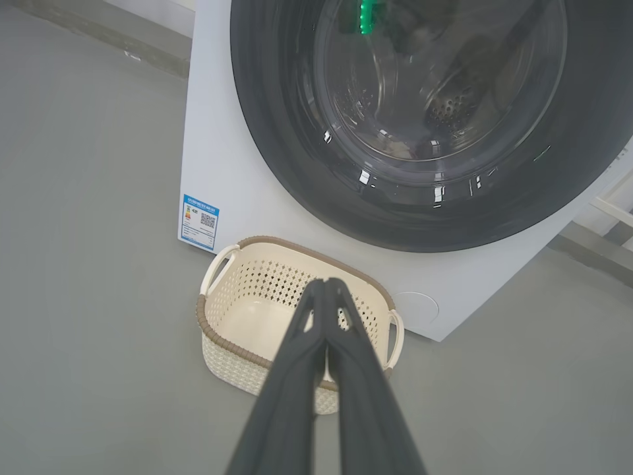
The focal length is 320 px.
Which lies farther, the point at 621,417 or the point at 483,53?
the point at 621,417

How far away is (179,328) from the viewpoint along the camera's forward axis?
52.5 centimetres

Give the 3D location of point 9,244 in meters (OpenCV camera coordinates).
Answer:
(-0.492, 0.011, 0.521)

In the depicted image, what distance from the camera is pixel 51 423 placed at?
38.6 centimetres

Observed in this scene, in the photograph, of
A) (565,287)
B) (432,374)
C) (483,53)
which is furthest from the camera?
(565,287)

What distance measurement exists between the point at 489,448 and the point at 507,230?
383 millimetres

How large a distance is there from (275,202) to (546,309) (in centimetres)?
86.5

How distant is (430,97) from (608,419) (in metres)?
0.810

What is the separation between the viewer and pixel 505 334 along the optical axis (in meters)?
0.754

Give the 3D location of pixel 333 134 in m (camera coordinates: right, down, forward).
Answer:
(0.025, -0.143, 0.443)

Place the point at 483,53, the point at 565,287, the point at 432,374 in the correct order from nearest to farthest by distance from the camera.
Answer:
the point at 483,53 → the point at 432,374 → the point at 565,287

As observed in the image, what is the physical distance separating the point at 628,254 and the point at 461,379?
48.50 inches

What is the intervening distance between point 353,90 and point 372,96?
0.028 m

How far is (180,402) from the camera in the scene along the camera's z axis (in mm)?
444

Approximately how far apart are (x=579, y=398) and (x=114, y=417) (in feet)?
2.940

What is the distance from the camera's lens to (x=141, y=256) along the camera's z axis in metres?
0.594

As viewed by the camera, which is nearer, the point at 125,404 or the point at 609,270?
the point at 125,404

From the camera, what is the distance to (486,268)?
0.514 m

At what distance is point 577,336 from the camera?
84.8 centimetres

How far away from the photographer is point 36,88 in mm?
795

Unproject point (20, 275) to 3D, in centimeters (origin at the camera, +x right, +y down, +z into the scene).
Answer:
(-44.9, 5.8, 49.6)

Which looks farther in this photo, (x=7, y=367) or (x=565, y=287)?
(x=565, y=287)

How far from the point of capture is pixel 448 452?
0.500 metres
